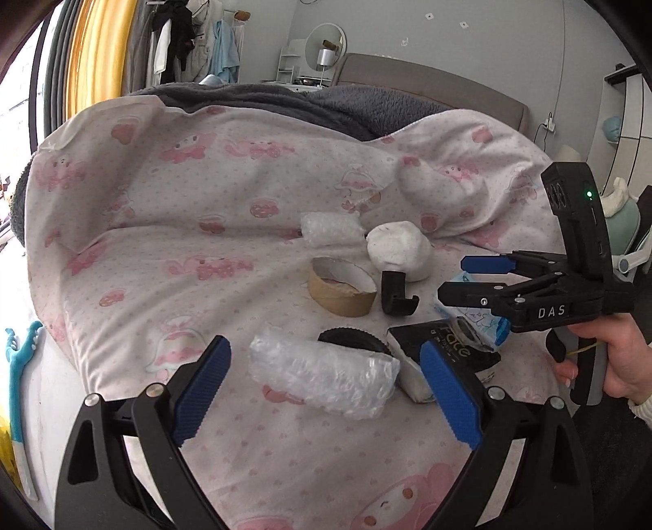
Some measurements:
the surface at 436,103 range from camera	28 cm
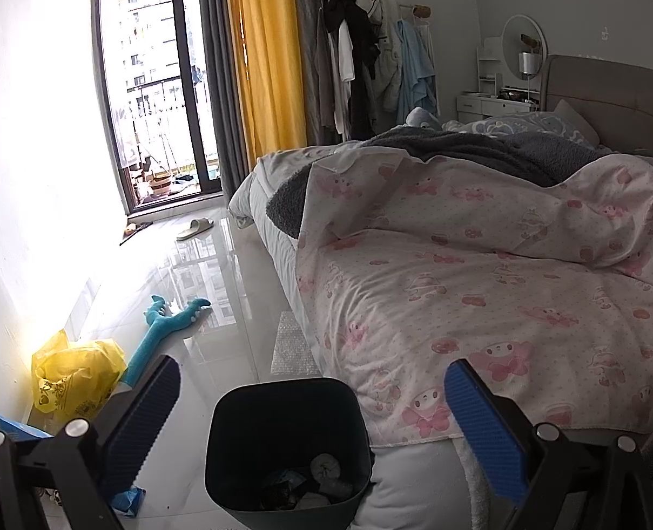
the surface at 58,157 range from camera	106 cm
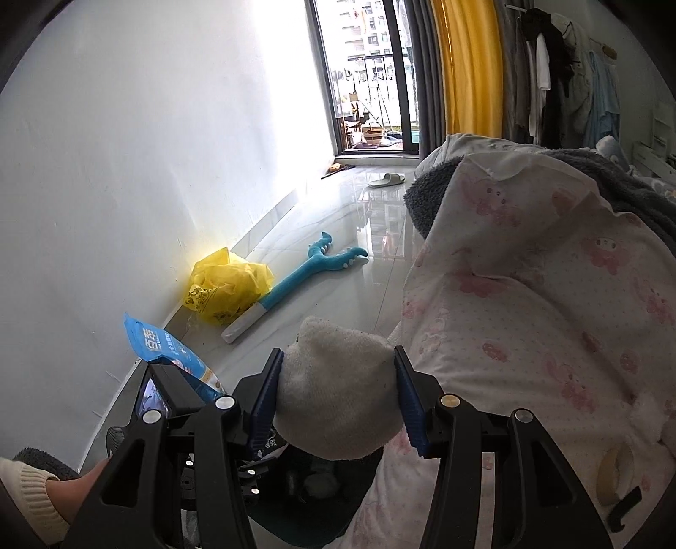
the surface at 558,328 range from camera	20 cm
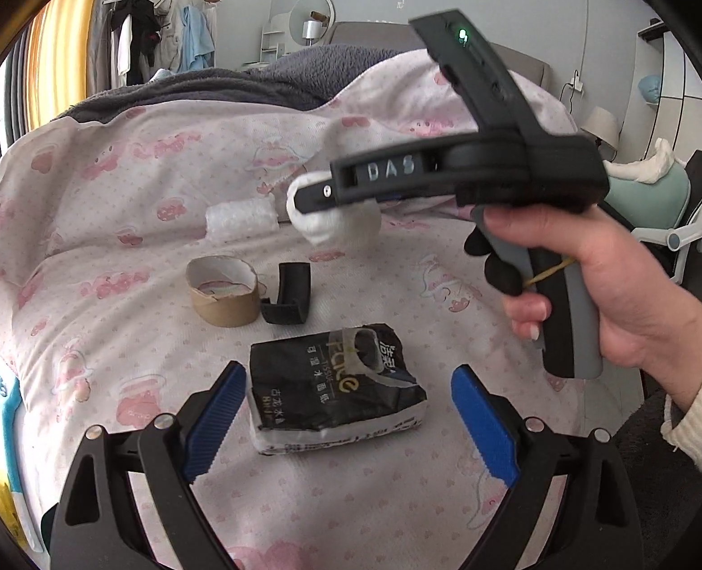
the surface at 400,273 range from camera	20 cm
